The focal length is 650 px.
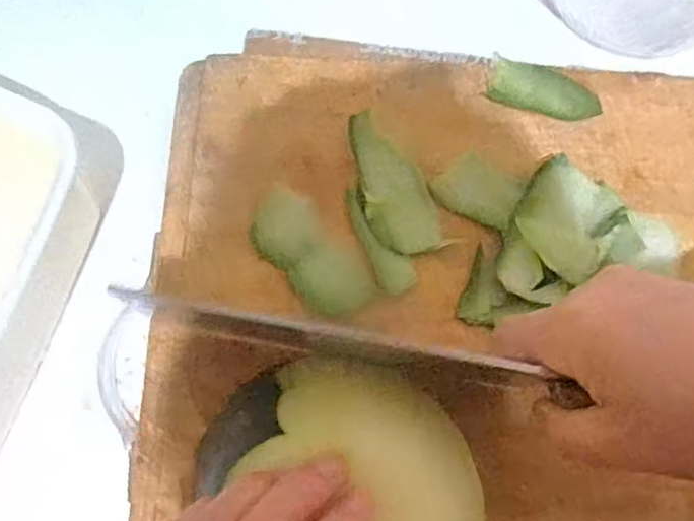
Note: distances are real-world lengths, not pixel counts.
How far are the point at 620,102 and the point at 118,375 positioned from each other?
32.1cm

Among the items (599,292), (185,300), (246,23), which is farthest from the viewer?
(246,23)

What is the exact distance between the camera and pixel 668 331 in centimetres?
22.6

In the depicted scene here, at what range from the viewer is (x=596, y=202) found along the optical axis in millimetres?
349

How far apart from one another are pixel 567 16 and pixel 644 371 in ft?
0.917

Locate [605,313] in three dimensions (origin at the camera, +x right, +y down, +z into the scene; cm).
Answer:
(8.9, 1.8, 23.1)

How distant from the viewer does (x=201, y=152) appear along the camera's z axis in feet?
1.176

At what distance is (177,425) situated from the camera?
329 millimetres

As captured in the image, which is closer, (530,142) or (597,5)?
(530,142)

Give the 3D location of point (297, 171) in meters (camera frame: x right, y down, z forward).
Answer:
(-0.027, -0.049, 0.355)

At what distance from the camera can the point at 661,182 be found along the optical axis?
0.372 m

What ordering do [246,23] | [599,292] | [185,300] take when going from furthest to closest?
[246,23], [185,300], [599,292]

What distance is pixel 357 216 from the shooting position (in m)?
0.353

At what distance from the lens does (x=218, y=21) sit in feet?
2.085

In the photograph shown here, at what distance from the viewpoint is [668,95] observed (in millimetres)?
379

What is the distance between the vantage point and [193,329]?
1.106 feet

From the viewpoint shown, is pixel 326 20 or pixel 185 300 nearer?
pixel 185 300

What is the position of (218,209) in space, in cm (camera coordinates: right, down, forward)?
(-7.0, -2.8, 35.2)

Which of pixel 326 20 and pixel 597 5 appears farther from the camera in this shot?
pixel 326 20

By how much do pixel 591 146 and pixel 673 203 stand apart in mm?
55

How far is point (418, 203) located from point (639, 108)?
0.138 meters

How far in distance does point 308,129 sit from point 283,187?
0.119ft

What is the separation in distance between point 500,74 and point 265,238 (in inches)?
6.44
